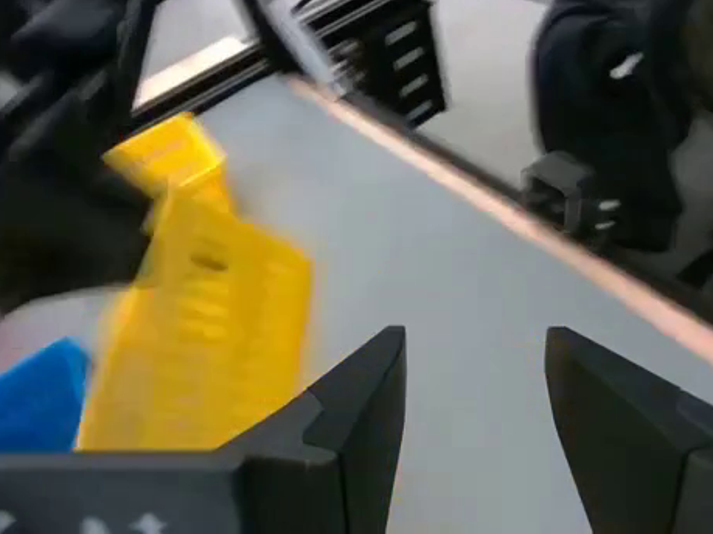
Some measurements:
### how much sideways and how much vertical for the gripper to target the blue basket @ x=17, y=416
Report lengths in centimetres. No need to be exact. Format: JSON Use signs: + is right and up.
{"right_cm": -28, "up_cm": -15}

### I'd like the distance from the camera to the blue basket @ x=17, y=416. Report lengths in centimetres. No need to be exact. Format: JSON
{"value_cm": 32}

